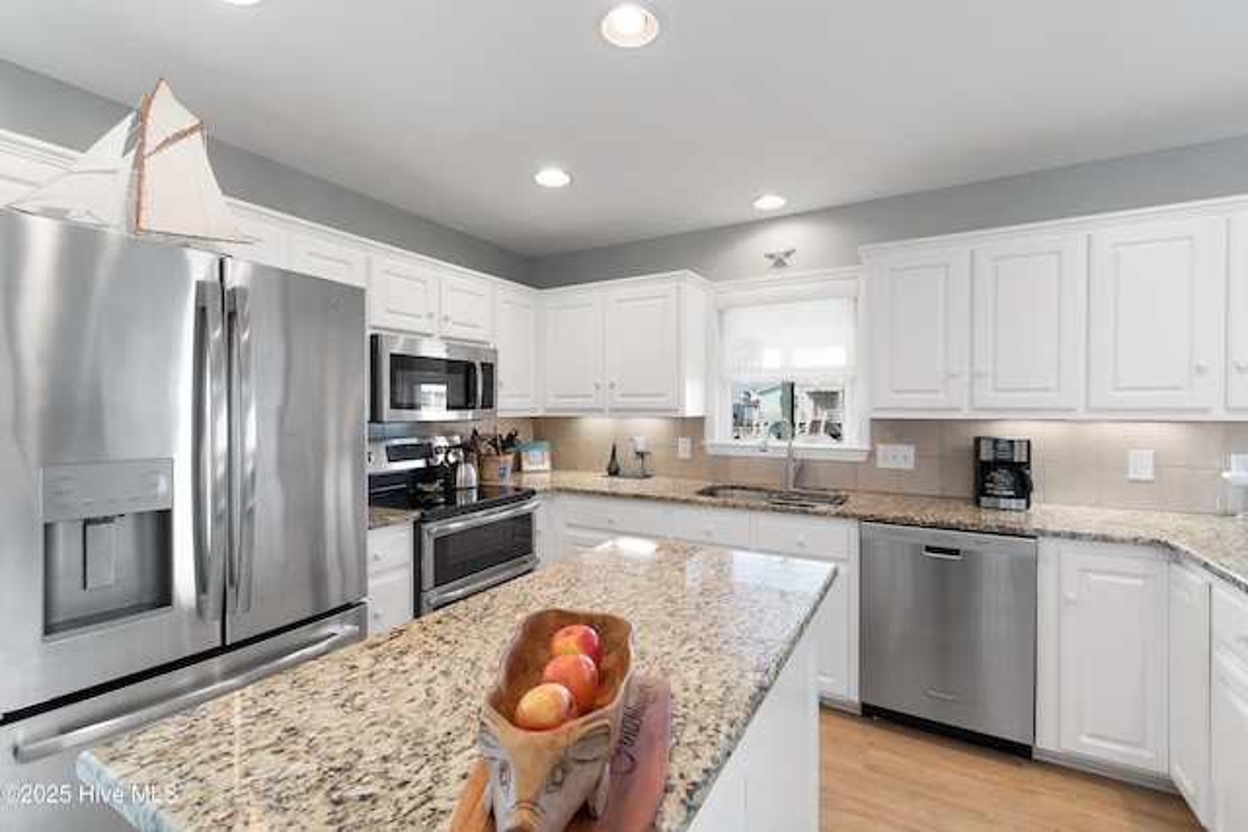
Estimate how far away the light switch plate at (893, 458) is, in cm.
305.7
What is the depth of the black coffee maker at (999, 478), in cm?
257.6
